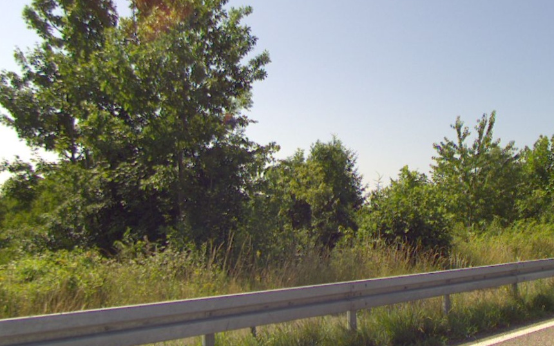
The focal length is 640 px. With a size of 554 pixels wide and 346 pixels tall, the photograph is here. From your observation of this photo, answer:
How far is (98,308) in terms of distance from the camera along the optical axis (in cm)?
864

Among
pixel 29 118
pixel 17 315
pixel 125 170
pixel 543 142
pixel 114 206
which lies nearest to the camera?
pixel 17 315

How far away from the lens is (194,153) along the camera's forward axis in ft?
59.1

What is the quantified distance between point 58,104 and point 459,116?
15.3 m

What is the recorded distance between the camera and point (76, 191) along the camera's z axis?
17.4 m

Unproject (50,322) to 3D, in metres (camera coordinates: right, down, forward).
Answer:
(-2.79, 1.78, 7.86)

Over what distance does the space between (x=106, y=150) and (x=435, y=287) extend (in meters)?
11.9

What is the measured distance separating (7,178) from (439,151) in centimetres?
1613

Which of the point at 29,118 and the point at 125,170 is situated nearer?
the point at 125,170

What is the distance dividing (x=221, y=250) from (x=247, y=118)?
21.1ft

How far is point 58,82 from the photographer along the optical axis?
59.5 feet

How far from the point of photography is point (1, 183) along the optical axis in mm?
23065

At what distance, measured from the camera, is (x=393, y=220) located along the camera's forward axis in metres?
14.9

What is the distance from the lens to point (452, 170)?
23.4 m

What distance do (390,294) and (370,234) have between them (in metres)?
7.86

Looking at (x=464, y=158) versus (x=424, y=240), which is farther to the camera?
(x=464, y=158)

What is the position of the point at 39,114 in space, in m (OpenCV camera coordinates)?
(-7.50, -1.76, 20.55)

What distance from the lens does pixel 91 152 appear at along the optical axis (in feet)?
60.5

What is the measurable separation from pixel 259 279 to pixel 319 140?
16140mm

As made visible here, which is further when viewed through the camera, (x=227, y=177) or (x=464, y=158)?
(x=464, y=158)

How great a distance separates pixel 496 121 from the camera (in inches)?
988

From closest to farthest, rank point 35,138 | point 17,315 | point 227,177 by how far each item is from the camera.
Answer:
point 17,315, point 227,177, point 35,138

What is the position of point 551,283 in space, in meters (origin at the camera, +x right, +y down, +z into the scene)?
(4.58, 1.77, 10.46)
